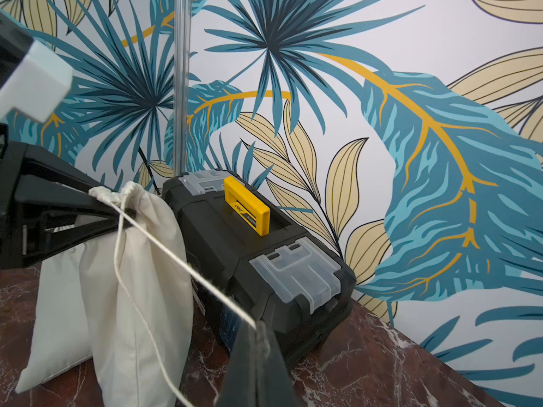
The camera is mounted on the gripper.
**Depth estimate for the spot at pixel (390, 316), please. Use m. Reply in plain English.**
0.572 meters or so.

**Need the farther of the spot at pixel (134, 169) and the spot at pixel (406, 138) from the camera. Reply in plain English.**
It would be the spot at pixel (134, 169).

**camera distance: the spot at pixel (393, 131) less than the spot at pixel (222, 310)? (yes/no)**
No.

**Tell me the distance from the viewpoint to the spot at pixel (347, 390). Use m. Reply in plain English.**
Somewhere near 0.421 meters.

**Tell me the distance from the viewpoint to the spot at pixel (378, 319). Use m. Reply in plain English.**
Close to 0.562 meters.

